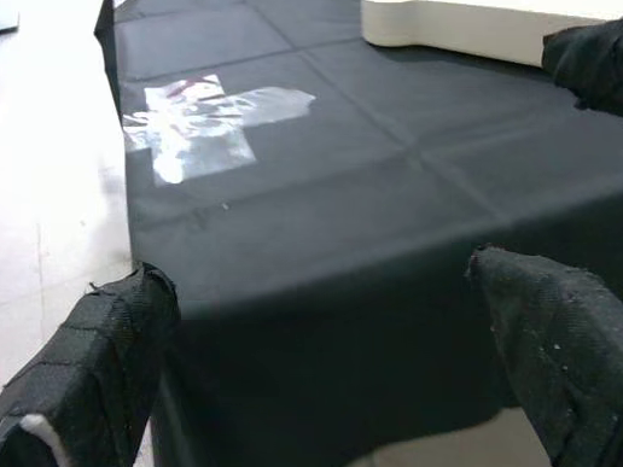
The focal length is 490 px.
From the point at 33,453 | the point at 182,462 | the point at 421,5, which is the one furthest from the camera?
the point at 421,5

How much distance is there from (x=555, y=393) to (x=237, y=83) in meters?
0.325

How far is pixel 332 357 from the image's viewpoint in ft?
0.658

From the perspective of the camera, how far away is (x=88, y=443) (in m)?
0.066

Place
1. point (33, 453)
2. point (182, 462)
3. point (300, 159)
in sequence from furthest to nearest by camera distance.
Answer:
point (300, 159)
point (182, 462)
point (33, 453)

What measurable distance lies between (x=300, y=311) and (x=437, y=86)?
210mm

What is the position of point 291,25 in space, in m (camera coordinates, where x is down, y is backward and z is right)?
(-0.198, -0.464, -0.019)

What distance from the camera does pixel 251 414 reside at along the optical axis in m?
0.197

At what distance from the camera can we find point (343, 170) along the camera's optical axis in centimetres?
25.5

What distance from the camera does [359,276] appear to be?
19.5 cm

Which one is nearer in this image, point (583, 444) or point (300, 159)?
point (583, 444)

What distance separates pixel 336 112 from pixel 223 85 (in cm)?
9.9

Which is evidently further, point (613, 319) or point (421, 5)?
point (421, 5)

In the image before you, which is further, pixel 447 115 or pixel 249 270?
pixel 447 115

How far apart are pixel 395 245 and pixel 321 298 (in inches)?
1.57

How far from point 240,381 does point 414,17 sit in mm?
317

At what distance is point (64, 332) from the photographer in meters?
0.074

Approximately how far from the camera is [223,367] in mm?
188

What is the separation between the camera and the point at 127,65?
0.410 meters

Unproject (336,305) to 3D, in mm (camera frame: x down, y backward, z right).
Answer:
(28, -192, 10)

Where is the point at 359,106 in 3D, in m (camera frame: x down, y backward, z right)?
(-0.081, -0.314, 0.030)

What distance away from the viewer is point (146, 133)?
0.307m
